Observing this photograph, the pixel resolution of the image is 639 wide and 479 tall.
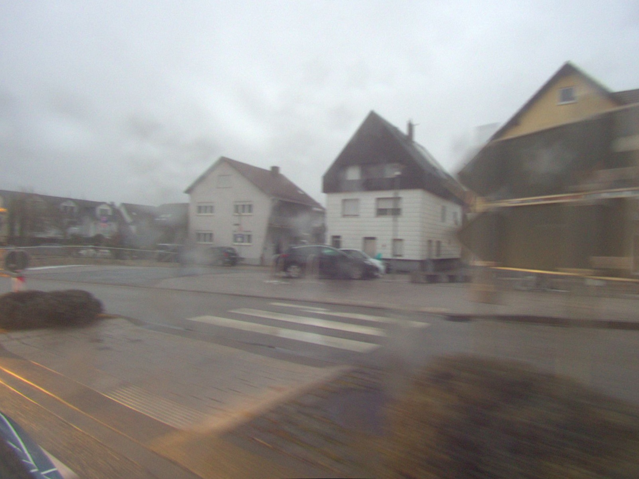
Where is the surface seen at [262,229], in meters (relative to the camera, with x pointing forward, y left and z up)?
(36.93, 5.23, 0.89)

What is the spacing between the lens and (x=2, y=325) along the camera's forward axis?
704cm

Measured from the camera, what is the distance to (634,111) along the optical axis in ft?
6.86

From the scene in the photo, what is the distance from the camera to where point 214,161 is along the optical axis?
3943cm

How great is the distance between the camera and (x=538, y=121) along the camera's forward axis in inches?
102

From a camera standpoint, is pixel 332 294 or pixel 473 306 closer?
pixel 473 306

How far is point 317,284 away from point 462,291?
4.81 meters

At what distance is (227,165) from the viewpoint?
3916cm

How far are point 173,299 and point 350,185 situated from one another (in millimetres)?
24367

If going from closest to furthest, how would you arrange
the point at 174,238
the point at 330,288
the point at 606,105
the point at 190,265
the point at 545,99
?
1. the point at 606,105
2. the point at 545,99
3. the point at 330,288
4. the point at 190,265
5. the point at 174,238

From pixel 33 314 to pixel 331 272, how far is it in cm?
1132

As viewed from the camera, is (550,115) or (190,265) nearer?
(550,115)

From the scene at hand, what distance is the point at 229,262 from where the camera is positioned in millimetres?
33857

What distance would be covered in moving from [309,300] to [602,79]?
832 centimetres

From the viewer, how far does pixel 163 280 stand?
1506 cm

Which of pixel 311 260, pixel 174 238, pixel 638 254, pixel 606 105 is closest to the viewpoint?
pixel 638 254

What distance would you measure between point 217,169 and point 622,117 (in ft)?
131

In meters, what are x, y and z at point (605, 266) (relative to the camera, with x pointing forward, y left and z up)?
(2.18, -1.60, -0.15)

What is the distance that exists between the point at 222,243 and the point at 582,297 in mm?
33234

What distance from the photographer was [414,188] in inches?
1189

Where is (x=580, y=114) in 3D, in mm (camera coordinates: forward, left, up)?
(2352, -1574, 735)

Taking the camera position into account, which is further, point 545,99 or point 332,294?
point 332,294

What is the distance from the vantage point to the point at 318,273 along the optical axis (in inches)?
569
